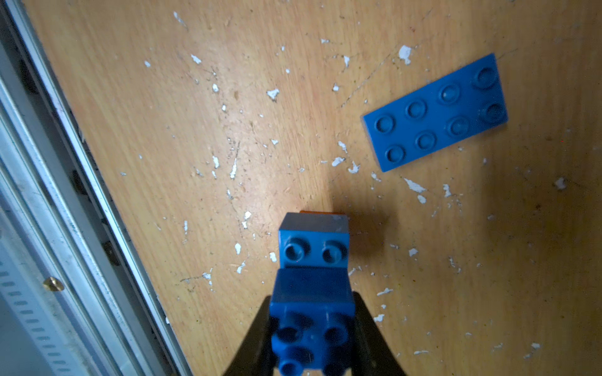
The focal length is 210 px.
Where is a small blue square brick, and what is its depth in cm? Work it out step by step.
Position in the image: (312, 304)
Edge pixels: (276, 321), (352, 321)
Span in the image = 352 - 276 = 76 px
Real span ~ 2.8 cm
Depth = focal length * real span / span in the image = 210 * 2.8 / 76 = 7.7 cm
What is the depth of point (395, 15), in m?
0.112
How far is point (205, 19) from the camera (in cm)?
12.6
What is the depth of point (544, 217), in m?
0.130
